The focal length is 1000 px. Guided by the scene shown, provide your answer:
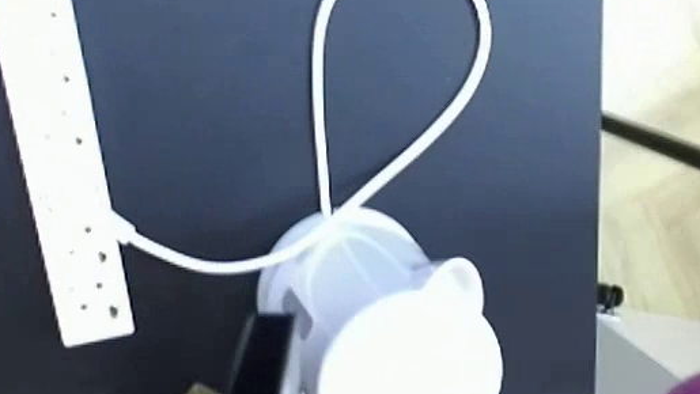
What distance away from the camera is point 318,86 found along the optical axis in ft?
2.42

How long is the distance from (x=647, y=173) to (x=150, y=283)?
120.9cm

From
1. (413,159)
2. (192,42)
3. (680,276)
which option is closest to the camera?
(192,42)

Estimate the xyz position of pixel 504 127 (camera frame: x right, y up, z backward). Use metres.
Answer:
(0.123, 0.055, -0.790)

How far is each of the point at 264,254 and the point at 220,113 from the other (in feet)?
0.38

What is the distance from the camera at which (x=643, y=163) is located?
173.7 cm

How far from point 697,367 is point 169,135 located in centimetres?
106.8

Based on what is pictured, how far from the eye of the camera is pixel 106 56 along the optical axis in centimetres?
69.4

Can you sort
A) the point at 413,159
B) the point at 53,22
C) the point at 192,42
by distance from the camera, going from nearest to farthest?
1. the point at 53,22
2. the point at 192,42
3. the point at 413,159

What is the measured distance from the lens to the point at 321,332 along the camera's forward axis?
0.63m

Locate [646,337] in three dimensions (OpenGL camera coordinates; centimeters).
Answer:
(48.2, -23.0, -159.8)

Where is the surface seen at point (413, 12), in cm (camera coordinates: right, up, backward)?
(4.8, 13.6, -74.6)

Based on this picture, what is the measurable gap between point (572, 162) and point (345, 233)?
209 millimetres

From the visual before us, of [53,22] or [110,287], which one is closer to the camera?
[53,22]

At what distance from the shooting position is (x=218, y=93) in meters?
0.72

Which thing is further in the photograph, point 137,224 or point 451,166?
point 451,166

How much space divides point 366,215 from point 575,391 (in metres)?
0.27

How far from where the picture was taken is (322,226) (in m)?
0.75

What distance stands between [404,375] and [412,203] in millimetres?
205

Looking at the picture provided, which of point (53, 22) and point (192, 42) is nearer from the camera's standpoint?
point (53, 22)

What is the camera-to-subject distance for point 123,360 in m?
0.75

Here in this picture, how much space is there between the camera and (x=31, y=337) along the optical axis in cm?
73.1

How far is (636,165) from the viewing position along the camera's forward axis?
173.1 centimetres
